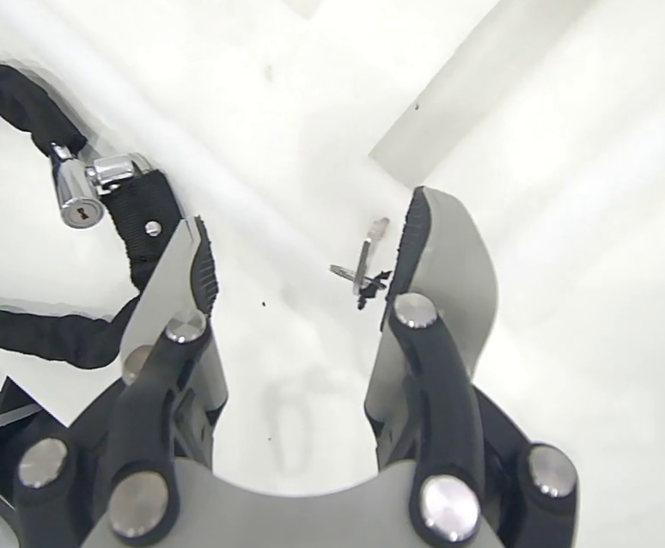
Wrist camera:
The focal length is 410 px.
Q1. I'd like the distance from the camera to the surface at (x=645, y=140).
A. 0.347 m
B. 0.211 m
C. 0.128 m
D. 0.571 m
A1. C.

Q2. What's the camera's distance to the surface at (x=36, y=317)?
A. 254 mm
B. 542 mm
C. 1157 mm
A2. A.

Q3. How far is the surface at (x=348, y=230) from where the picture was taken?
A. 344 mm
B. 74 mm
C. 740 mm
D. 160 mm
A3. D.

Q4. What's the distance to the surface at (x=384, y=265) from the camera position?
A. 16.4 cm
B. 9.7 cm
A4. A.

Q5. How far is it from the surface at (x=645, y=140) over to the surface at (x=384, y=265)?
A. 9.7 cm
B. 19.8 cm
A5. A.

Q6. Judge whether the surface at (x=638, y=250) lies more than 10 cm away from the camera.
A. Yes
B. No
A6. A.

